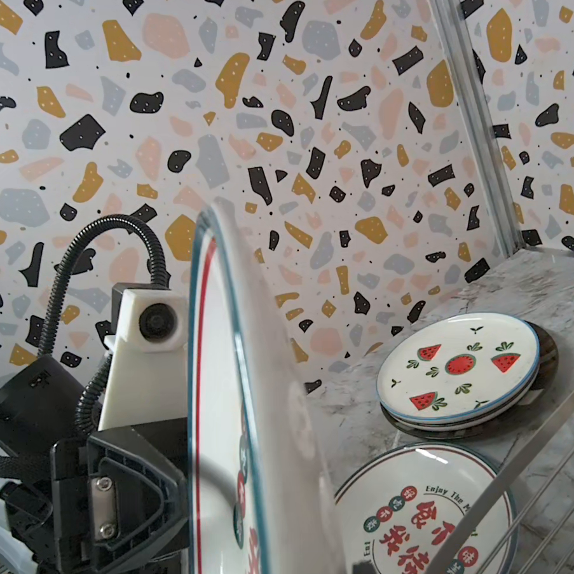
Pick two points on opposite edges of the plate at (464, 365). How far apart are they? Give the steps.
Actual size ≈ 20.2 cm
Edges: (378, 393), (538, 345)
Apparent size = √((538 - 378)² + (393 - 345)²) = 167 px
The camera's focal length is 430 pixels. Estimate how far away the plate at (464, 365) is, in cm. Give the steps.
Distance = focal length · actual size / apparent size = 430 · 20.2 / 167 = 52.0 cm
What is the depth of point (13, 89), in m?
0.570
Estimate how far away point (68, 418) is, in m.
0.289
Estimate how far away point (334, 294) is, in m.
0.785
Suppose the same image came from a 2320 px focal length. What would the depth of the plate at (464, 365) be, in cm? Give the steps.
Distance = focal length · actual size / apparent size = 2320 · 20.2 / 167 = 280.6 cm
